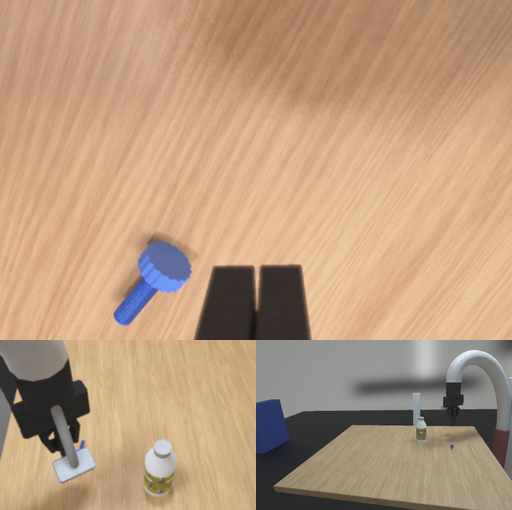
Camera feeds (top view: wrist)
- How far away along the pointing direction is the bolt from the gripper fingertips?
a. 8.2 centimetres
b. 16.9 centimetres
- a. 8.2 centimetres
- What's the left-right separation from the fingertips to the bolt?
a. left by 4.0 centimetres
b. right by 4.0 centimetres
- a. left by 4.0 centimetres
